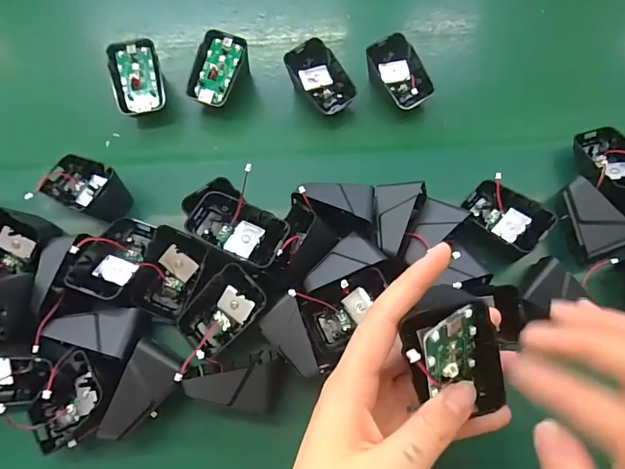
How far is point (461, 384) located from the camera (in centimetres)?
20.1

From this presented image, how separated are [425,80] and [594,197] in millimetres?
183

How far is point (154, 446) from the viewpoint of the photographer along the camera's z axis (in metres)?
0.320

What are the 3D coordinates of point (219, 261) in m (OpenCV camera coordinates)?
(-0.069, 0.020, 0.325)

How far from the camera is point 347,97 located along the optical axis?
1.335 feet

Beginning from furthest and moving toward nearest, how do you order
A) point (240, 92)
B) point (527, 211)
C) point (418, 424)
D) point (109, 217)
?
point (240, 92) → point (109, 217) → point (527, 211) → point (418, 424)

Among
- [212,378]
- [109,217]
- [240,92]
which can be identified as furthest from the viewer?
[240,92]

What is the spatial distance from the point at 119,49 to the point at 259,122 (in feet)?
0.481

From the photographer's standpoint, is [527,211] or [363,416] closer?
[363,416]

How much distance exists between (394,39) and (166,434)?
0.387 meters

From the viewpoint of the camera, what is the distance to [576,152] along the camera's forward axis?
0.363 meters

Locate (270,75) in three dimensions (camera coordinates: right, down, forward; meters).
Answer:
(-0.042, -0.165, 0.440)

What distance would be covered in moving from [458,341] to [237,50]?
0.343 m

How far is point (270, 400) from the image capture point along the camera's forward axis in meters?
0.298

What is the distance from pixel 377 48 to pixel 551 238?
23.7cm

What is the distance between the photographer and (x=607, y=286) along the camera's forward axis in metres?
0.338

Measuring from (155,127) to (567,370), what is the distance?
0.402 meters

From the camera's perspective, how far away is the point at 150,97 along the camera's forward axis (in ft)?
1.356

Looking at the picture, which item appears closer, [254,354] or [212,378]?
[212,378]

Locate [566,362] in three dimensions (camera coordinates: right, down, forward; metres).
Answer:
(0.107, 0.054, 0.168)

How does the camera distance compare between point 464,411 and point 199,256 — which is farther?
point 199,256

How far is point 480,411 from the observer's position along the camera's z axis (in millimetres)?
213

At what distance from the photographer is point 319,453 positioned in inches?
7.51
